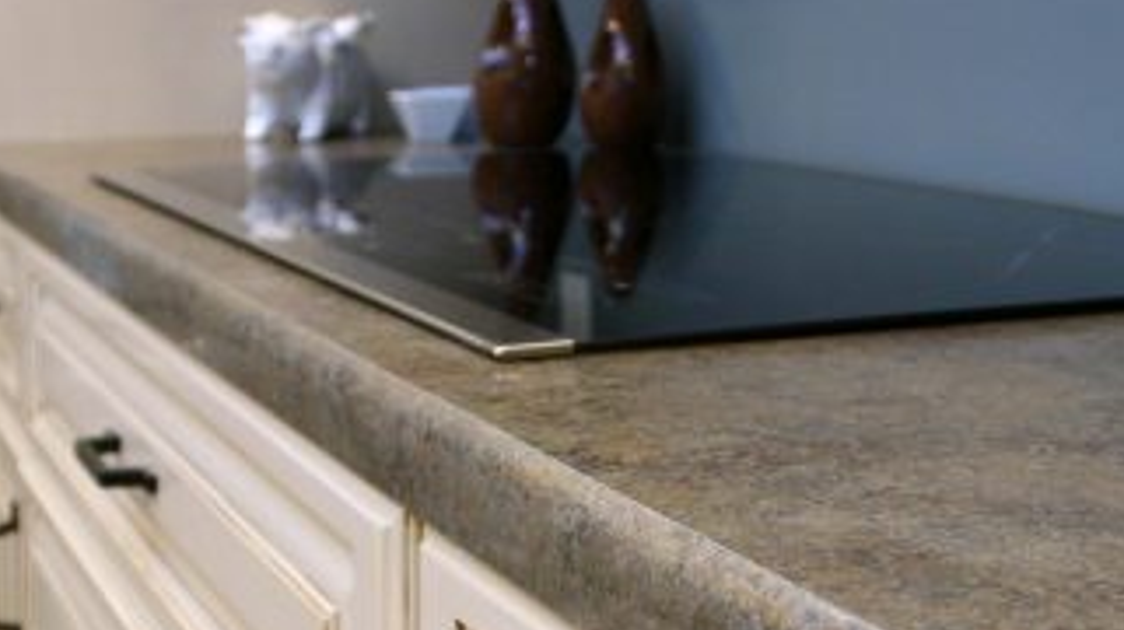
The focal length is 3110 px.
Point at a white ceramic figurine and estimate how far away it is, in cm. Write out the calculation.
Location: (278, 71)
Edges: (271, 138), (285, 15)
Size in pixels = √((285 - 271)² + (138 - 15)²) = 124 px
Physical size ≈ 11.9 cm
Depth = focal length × physical size / size in pixels = 3110 × 11.9 / 124 = 298.5 cm
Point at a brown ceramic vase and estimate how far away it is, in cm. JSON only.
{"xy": [526, 54], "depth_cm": 292.1}
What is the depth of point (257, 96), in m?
2.993
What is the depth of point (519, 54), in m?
2.921
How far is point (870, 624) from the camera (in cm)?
128.2
